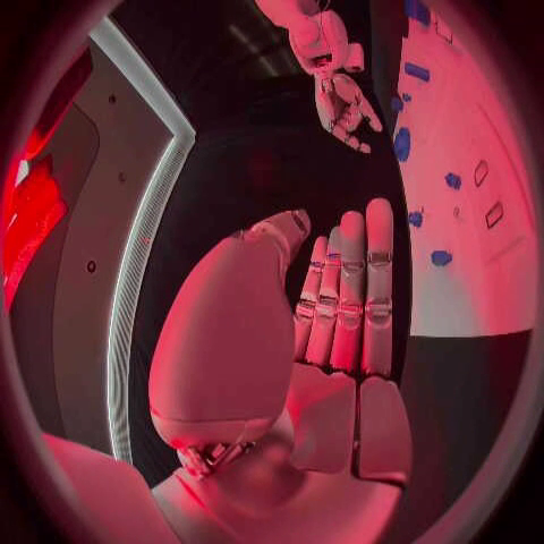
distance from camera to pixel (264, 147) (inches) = 31
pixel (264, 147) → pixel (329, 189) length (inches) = 18
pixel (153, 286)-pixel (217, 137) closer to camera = pixel (153, 286)
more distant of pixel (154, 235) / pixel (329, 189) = pixel (154, 235)
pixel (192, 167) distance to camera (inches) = 37
